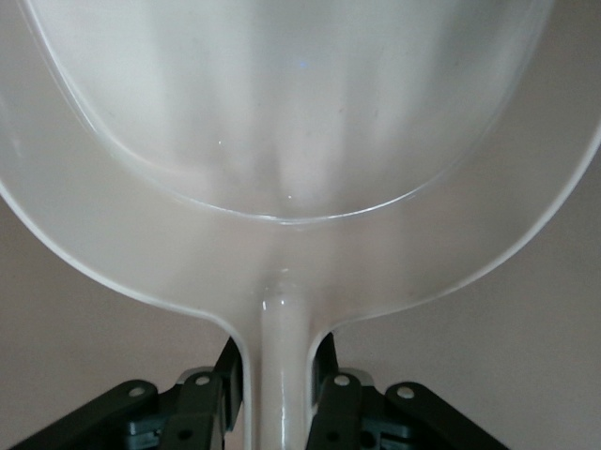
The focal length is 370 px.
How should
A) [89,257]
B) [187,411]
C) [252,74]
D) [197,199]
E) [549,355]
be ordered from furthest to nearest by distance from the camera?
[549,355] > [197,199] > [252,74] > [89,257] > [187,411]

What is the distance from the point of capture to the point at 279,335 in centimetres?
14.2

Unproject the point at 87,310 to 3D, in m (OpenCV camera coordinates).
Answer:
(-0.129, 0.049, 0.216)

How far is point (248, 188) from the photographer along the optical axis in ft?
0.61

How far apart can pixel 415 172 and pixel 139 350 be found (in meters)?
0.20

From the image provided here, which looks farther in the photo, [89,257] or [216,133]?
[216,133]

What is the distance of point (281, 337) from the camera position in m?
0.14

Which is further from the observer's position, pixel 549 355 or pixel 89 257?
pixel 549 355

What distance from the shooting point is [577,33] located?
0.13 m

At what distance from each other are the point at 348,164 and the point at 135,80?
10.6cm

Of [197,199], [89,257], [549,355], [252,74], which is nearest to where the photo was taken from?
[89,257]

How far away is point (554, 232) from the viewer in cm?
18.9

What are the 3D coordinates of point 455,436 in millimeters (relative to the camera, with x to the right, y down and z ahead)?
(38, 52, 91)

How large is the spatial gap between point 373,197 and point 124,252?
0.385 ft

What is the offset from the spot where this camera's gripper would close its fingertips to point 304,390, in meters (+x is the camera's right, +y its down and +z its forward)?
(0.011, -0.003, -0.031)

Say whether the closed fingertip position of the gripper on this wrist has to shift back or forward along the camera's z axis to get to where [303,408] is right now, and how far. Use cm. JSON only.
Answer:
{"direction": "back", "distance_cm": 3.3}

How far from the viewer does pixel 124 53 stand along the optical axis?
0.523 ft

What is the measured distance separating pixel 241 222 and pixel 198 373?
0.273ft

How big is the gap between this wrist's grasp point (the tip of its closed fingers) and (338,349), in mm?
70

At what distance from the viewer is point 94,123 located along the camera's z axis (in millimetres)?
169

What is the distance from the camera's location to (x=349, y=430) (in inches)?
3.44

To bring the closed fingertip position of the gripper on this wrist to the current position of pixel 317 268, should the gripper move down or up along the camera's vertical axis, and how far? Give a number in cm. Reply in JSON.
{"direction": "up", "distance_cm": 4.4}

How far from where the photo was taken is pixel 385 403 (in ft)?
0.36

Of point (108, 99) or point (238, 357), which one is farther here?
point (108, 99)

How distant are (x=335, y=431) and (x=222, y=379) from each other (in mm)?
50

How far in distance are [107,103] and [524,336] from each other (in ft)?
0.86

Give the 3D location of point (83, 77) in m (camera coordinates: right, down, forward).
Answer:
(-0.099, -0.068, 0.162)
